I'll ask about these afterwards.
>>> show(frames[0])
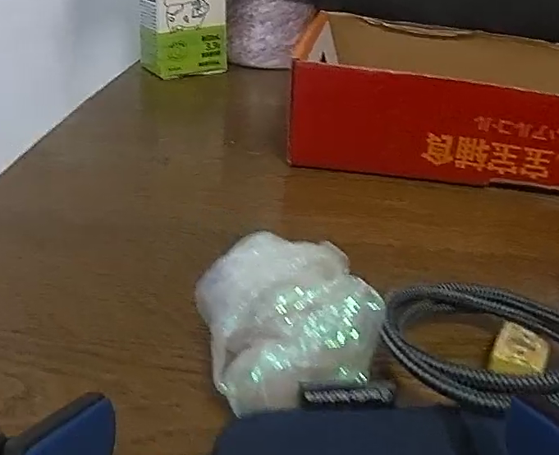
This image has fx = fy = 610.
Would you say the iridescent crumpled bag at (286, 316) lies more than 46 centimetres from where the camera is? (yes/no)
no
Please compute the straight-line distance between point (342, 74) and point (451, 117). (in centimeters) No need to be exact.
7
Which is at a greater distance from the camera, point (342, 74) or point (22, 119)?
point (22, 119)
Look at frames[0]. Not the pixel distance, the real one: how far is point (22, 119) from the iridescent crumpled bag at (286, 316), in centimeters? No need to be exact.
75
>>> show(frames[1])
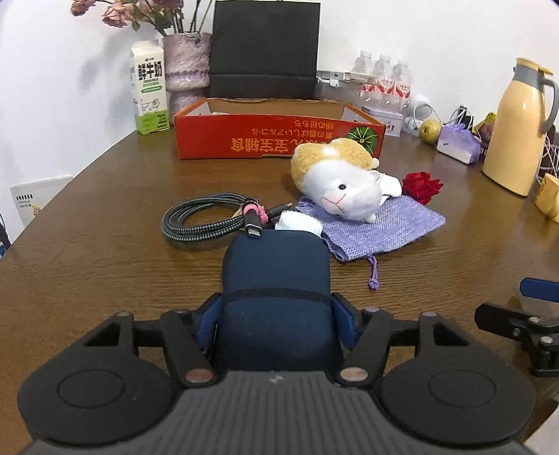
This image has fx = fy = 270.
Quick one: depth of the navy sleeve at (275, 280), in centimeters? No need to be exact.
14
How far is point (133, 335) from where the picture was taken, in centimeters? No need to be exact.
8
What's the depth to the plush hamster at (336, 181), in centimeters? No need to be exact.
24
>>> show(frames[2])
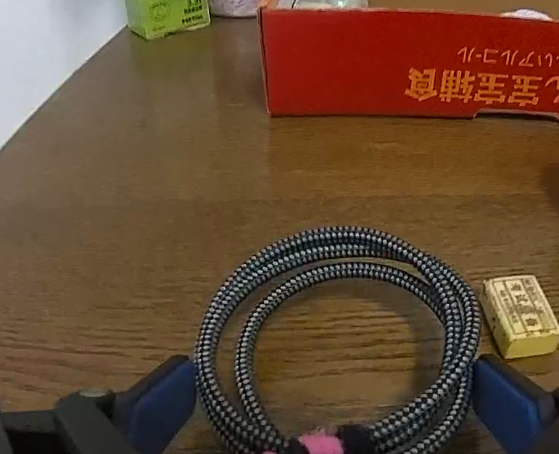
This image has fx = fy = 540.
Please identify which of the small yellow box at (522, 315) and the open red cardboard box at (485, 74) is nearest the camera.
small yellow box
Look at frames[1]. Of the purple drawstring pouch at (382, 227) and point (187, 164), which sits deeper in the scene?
point (187, 164)
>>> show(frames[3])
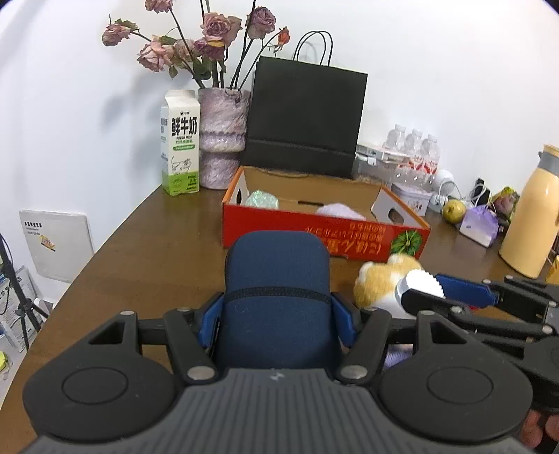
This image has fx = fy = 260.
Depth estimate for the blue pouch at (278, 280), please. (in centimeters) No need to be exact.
14
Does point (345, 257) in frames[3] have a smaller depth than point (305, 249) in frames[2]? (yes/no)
no
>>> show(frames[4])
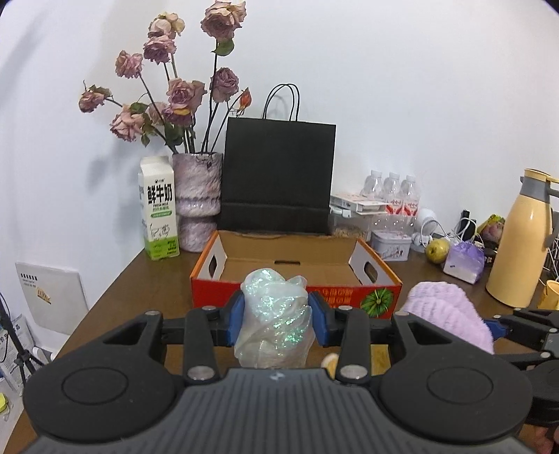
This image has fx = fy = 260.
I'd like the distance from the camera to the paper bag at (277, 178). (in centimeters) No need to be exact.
59
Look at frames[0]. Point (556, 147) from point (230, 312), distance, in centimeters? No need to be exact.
27
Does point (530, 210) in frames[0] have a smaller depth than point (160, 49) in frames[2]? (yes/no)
yes
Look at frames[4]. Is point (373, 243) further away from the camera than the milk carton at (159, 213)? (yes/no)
yes
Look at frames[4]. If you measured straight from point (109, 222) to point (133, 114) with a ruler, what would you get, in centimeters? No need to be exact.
41
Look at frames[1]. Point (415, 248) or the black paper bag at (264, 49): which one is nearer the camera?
point (415, 248)
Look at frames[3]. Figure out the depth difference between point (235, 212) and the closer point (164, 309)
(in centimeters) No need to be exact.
9
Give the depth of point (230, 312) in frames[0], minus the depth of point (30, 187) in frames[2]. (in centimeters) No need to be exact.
-11
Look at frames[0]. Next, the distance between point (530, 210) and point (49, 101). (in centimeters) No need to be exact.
67
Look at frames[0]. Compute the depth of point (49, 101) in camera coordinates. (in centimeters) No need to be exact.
80
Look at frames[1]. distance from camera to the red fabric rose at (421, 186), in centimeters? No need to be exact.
29
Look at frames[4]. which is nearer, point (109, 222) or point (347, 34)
point (347, 34)
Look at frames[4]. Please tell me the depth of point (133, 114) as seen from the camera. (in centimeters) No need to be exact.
42
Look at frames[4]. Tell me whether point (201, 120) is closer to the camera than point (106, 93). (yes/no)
no
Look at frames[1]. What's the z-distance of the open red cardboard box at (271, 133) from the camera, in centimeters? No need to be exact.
37
